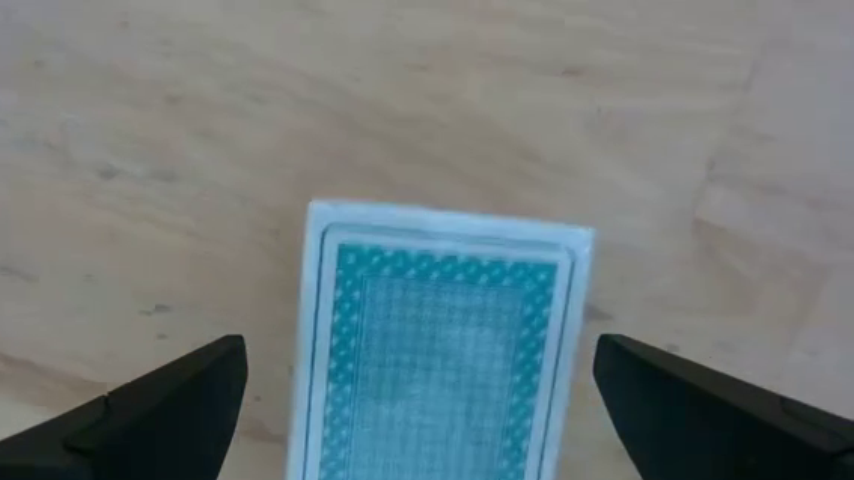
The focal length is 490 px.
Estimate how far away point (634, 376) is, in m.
0.09
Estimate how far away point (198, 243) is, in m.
0.13
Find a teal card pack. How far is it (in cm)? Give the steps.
Position in the image: (443, 292)
Opposite edges: (298, 368), (568, 389)
Span in the image = √((568 − 298)² + (389 − 368)²) = 271 px
True span ≈ 7.1 cm
Depth = focal length × true span ÷ span in the image = 490 × 7.1 ÷ 271 = 12.8 cm
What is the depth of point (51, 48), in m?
0.12
